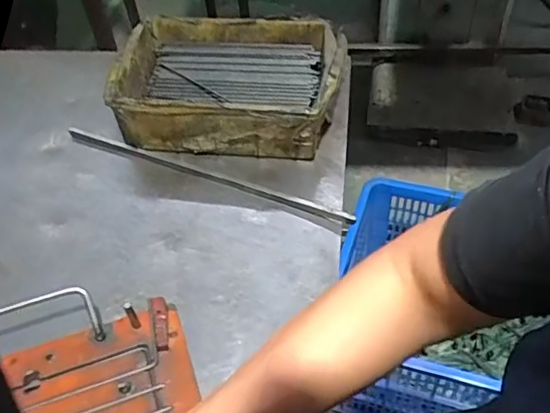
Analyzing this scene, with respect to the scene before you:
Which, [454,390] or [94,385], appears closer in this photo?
[94,385]

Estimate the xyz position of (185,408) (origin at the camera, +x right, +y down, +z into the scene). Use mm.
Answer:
(-71, 158, 429)

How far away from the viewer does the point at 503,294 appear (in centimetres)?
29.9

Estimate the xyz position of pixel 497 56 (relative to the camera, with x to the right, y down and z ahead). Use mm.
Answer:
(701, -471, 1703)

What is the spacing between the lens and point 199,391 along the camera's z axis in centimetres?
44.5

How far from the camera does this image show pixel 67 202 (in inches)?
23.63

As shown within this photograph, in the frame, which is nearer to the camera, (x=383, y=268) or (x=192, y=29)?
(x=383, y=268)

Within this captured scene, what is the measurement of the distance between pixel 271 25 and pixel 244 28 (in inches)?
1.35

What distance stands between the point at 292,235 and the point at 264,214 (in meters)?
0.041

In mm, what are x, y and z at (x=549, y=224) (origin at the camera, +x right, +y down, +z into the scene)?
(134, 9, 263)

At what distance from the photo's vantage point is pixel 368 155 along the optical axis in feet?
5.192

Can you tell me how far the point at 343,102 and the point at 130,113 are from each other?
10.54 inches

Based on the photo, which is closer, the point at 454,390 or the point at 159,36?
the point at 159,36

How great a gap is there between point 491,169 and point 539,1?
32.59 inches

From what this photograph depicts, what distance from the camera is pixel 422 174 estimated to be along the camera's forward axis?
1.565 meters

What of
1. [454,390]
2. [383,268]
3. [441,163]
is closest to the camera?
[383,268]

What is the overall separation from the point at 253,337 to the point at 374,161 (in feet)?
3.788

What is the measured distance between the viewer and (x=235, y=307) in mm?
503

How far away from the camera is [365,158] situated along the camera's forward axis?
157.2 cm

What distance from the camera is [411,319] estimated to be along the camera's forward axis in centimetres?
34.8

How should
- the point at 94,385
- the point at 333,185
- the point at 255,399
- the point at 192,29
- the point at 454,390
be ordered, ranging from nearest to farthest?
the point at 255,399 → the point at 94,385 → the point at 333,185 → the point at 192,29 → the point at 454,390

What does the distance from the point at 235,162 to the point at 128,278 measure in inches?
7.16

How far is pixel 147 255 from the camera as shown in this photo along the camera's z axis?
1.786ft
